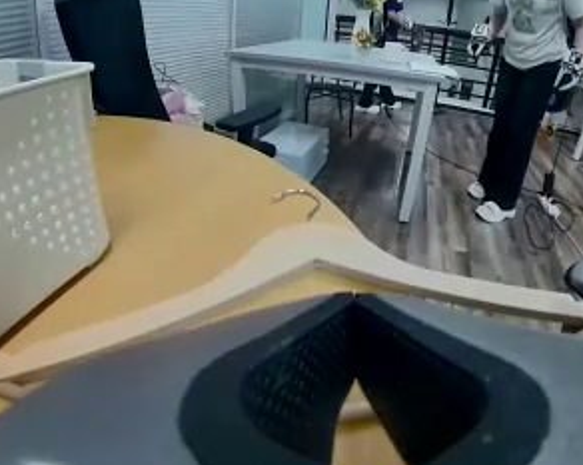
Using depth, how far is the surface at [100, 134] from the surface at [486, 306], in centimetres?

52.8 centimetres

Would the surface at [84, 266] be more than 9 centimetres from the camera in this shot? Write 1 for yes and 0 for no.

1

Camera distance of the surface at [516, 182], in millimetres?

1282 millimetres

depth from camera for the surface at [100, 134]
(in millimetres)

425 millimetres

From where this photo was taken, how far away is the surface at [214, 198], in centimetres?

30.2 centimetres

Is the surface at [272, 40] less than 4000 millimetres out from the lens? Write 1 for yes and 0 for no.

1

